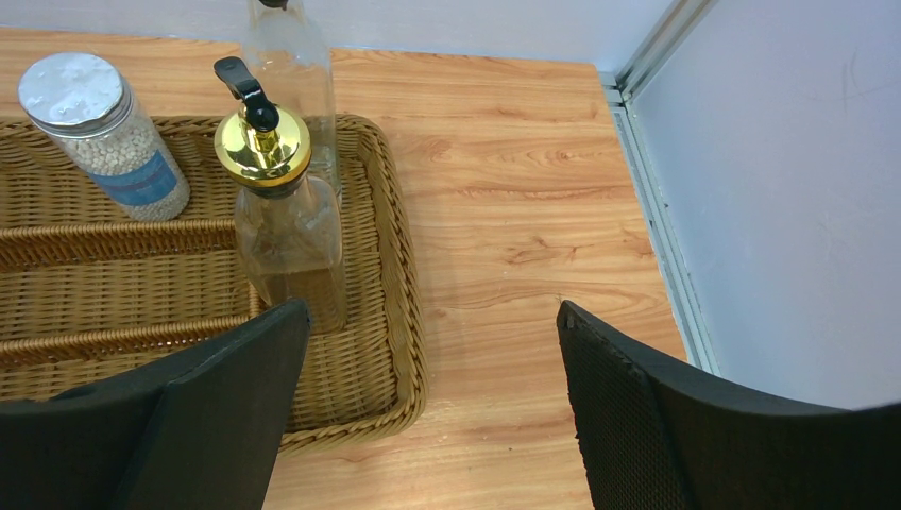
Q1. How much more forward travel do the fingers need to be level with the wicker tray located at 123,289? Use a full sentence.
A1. Along where the gripper points, the separation between its tips and the wicker tray located at 123,289 is 14.4 cm.

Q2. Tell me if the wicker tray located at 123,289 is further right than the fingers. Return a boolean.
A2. false

